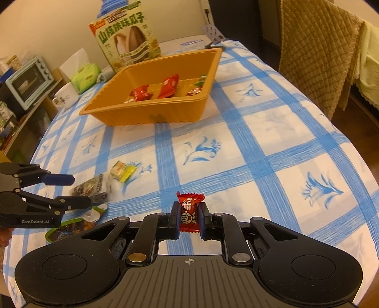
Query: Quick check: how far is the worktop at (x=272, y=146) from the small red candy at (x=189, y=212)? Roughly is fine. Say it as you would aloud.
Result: Sixteen centimetres.
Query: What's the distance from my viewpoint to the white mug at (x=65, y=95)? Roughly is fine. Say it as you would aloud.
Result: Fifty-one centimetres.
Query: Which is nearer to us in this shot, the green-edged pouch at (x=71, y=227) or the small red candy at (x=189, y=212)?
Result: The small red candy.
